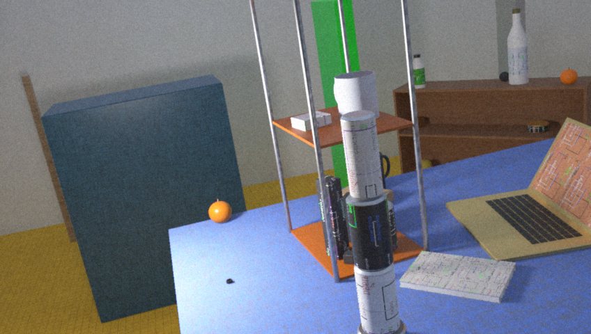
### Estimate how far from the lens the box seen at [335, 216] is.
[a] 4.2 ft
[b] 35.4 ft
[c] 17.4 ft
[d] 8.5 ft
a

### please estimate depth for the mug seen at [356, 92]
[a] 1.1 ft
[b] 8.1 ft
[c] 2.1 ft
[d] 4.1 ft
d

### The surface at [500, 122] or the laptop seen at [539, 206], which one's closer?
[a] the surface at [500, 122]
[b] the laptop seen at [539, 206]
b

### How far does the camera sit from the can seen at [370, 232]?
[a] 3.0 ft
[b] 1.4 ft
a

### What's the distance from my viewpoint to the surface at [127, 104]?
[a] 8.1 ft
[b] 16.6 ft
a

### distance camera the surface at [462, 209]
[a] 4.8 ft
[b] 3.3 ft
a

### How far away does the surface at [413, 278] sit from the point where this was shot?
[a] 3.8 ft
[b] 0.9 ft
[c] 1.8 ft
a

